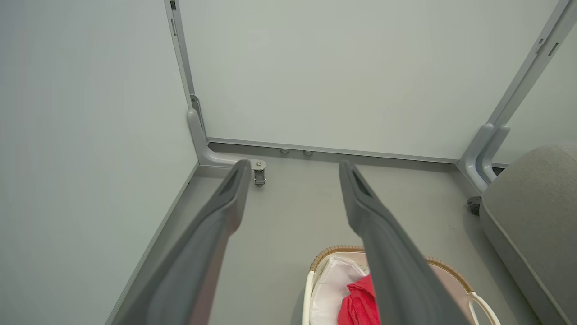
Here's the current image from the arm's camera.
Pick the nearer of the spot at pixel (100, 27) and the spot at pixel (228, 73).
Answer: The spot at pixel (100, 27).
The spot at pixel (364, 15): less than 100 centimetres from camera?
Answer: Yes.
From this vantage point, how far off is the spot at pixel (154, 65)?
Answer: 42.7 centimetres.
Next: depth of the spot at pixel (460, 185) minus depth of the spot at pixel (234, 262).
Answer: 26.6 centimetres.
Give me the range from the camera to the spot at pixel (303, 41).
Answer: 57.6 centimetres.
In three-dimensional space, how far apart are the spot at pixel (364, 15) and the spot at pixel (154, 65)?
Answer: 49.1 centimetres.
